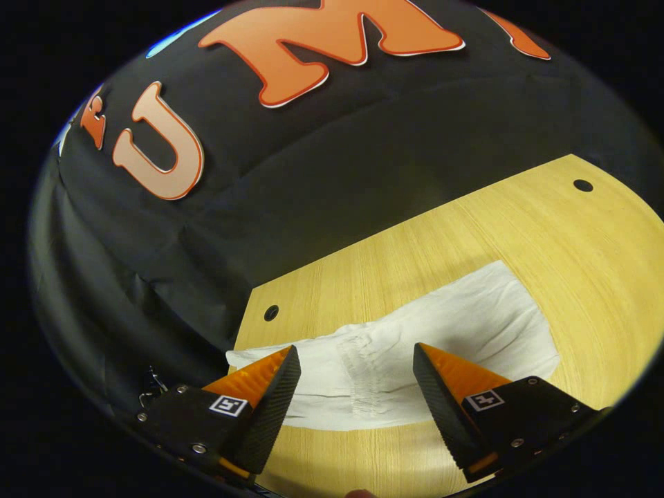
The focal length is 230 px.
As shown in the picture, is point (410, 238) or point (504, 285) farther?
point (410, 238)

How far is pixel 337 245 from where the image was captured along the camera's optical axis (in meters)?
0.654

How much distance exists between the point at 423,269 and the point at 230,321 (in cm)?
71.7

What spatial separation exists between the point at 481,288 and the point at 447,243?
0.532 ft

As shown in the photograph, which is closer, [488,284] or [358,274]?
[488,284]

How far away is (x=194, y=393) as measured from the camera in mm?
64

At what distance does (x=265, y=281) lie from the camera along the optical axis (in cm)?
78.7

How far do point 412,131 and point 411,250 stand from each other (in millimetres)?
294

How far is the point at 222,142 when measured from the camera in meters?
0.399

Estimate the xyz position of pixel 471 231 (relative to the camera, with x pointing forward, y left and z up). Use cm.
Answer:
(40.4, -28.3, 4.8)

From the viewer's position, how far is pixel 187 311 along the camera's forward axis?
69.3cm

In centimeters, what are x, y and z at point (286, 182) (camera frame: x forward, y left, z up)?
(49.5, 10.3, 17.3)

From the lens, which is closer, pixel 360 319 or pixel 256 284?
pixel 360 319

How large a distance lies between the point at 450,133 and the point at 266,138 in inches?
14.88

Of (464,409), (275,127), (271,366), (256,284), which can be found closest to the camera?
(464,409)

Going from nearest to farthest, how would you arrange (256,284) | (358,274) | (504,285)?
1. (504,285)
2. (358,274)
3. (256,284)

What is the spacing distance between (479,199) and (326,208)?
0.374 meters

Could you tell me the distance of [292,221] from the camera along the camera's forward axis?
0.586 m

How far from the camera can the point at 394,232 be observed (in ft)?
1.836

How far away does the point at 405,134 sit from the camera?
0.393m

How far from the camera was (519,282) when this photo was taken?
248mm

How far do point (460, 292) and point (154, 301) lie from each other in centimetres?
93.3

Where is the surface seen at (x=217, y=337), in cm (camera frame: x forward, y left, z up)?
(76.8, 46.9, -38.7)
